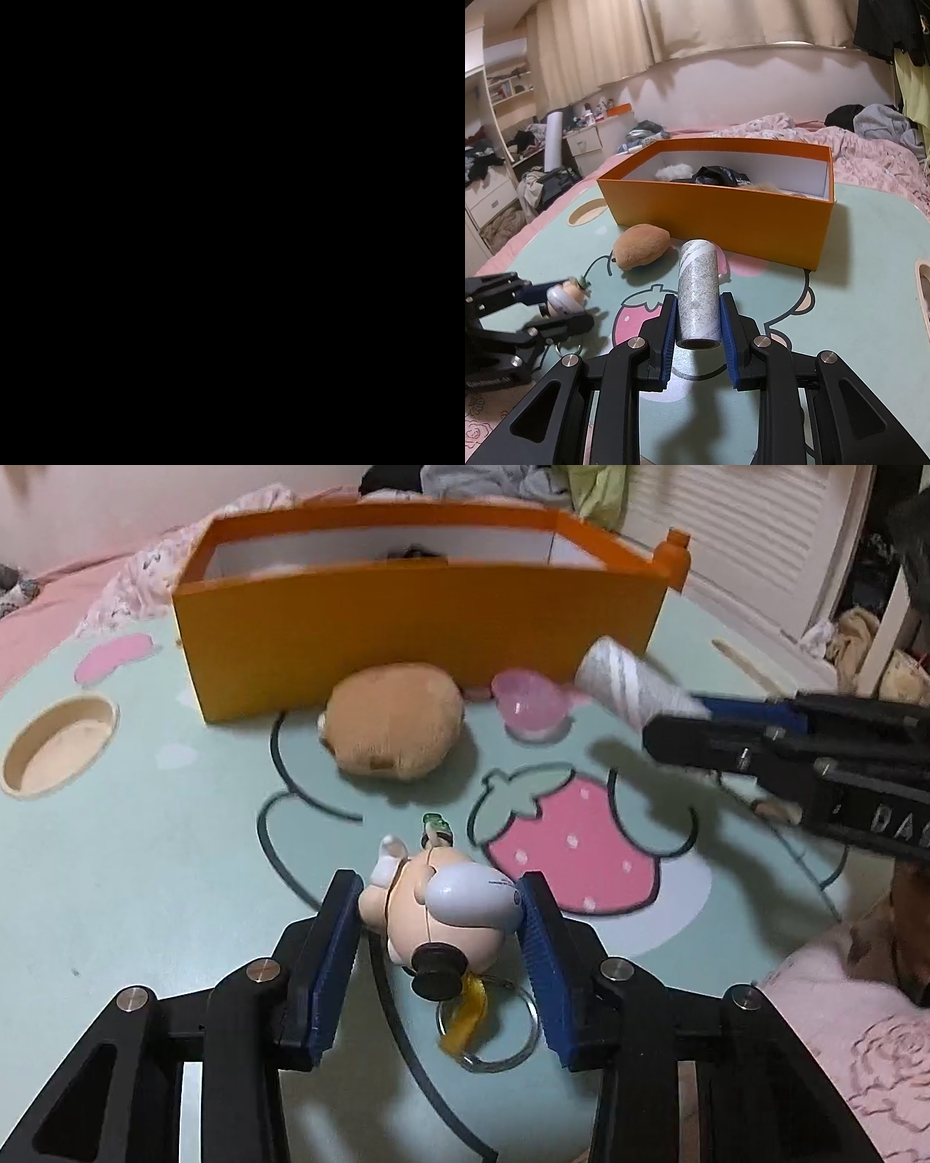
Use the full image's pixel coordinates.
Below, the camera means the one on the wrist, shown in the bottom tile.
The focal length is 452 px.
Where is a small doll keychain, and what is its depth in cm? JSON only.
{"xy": [444, 908], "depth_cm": 9.1}
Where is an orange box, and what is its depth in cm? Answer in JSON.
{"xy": [423, 630], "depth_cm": 18.9}
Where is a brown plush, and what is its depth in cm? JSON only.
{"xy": [394, 730], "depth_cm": 15.3}
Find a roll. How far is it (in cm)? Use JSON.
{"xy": [628, 682], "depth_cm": 15.1}
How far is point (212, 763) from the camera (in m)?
0.174
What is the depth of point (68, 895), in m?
0.121
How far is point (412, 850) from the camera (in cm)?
15.1
